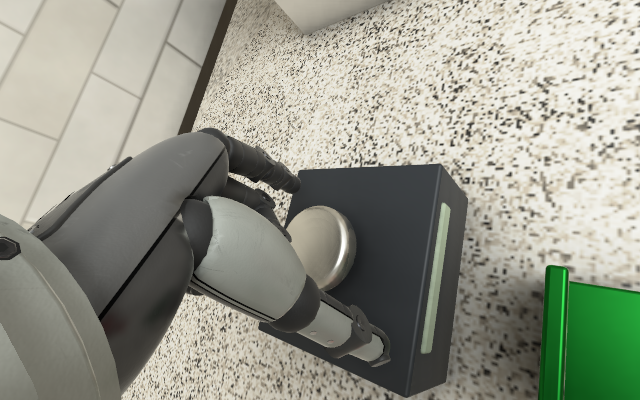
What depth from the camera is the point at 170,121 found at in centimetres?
52.3

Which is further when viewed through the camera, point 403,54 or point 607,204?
point 403,54

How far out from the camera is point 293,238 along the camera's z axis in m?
0.18

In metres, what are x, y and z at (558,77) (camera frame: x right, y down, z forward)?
(0.159, -0.082, 0.206)

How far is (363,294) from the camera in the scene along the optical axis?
174 mm

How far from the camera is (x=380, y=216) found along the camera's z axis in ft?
0.60

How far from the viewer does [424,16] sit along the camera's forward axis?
295mm

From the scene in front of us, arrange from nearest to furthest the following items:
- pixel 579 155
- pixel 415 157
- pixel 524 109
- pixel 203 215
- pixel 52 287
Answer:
pixel 52 287, pixel 203 215, pixel 579 155, pixel 524 109, pixel 415 157

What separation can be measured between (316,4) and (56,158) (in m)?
0.39

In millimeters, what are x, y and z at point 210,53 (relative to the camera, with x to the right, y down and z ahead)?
(-503, -673, 1419)

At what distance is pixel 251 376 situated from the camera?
0.28 meters

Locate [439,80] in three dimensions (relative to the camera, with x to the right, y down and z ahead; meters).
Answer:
(0.101, -0.101, 0.262)

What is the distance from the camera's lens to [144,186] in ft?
0.23

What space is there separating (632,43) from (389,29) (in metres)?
0.19

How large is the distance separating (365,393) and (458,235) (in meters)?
0.13

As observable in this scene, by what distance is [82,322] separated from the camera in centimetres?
4.2

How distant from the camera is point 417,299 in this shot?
6.10 inches

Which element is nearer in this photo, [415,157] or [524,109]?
[524,109]

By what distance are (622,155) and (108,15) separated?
1.980 feet

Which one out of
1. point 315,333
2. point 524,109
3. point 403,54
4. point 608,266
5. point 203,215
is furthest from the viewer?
point 403,54

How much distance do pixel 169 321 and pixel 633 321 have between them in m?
0.20

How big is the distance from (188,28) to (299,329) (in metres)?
0.61

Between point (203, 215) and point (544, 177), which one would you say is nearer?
point (203, 215)
